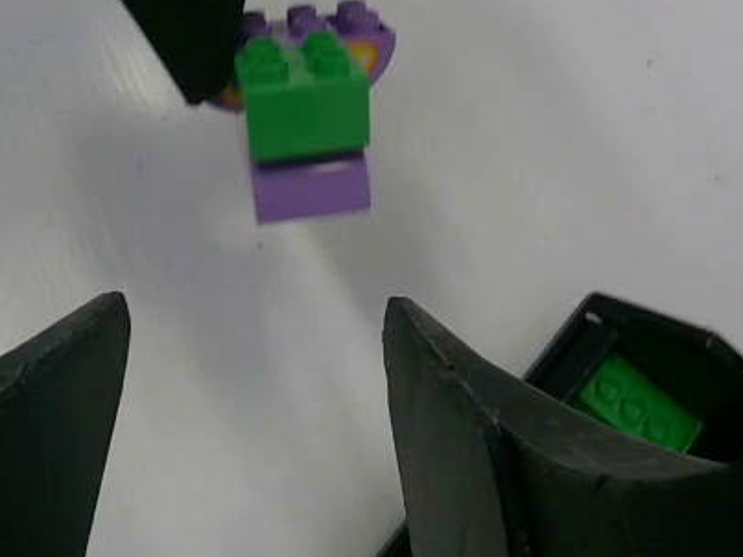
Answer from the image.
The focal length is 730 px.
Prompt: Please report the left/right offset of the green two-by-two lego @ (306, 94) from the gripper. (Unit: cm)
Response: 1.2 centimeters to the right, approximately.

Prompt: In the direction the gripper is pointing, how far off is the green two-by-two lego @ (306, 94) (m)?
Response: 0.055 meters.

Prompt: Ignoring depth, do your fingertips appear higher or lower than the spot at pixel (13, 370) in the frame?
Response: In the frame, the fingertips appear higher than the spot at pixel (13, 370).

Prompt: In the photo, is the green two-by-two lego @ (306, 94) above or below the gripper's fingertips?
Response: In the photo, the green two-by-two lego @ (306, 94) is above the gripper's fingertips.

